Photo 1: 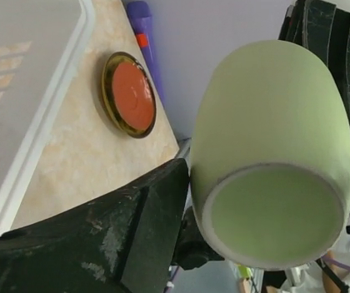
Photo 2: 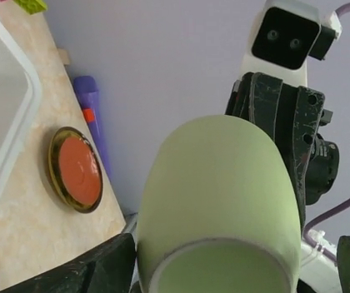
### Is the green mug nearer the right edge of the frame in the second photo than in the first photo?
No.

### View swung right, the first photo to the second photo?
Yes.

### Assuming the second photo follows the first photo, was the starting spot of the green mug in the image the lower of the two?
No.

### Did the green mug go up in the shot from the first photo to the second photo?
No.

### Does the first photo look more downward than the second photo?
Yes.

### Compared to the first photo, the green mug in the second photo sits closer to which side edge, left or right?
Left.

